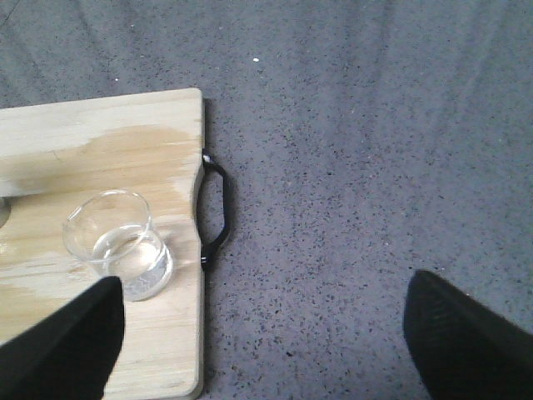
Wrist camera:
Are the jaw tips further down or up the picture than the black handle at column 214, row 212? down
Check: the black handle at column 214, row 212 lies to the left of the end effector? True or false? true
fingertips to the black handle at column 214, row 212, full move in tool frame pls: left by 42 mm, down by 60 mm, forward by 202 mm
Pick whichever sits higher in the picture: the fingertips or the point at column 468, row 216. the point at column 468, row 216
